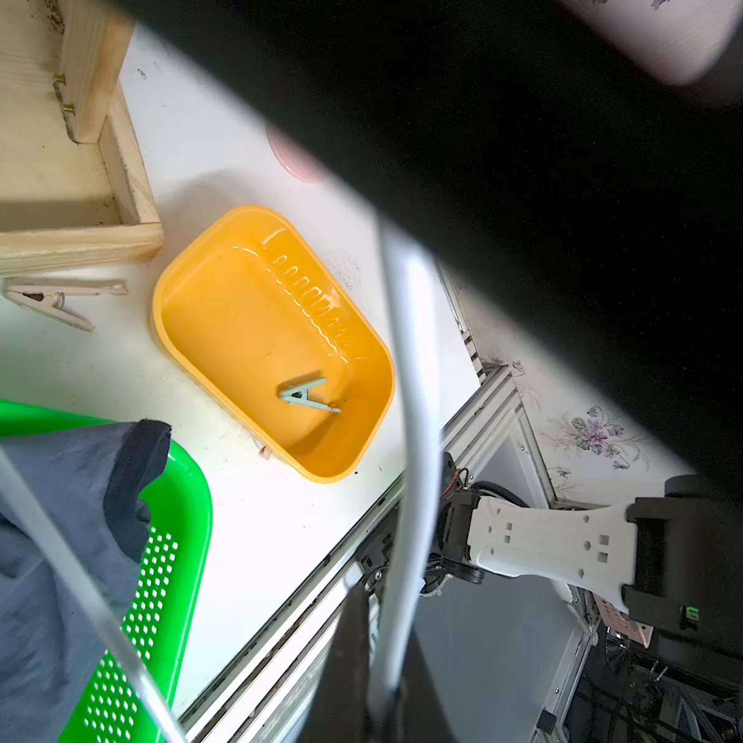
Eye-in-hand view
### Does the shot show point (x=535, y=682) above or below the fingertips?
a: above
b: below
b: below

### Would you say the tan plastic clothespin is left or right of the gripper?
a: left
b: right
a: left

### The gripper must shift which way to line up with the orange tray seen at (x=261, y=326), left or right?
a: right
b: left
b: left

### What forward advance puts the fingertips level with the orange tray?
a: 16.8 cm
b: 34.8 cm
b: 34.8 cm

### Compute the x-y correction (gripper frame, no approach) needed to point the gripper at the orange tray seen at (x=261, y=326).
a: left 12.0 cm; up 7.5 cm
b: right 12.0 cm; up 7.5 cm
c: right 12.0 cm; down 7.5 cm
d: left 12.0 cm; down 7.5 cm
d: left 12.0 cm; down 7.5 cm

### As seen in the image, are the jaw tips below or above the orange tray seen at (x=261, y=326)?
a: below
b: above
a: below

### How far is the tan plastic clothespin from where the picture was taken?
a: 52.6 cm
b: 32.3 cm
b: 32.3 cm

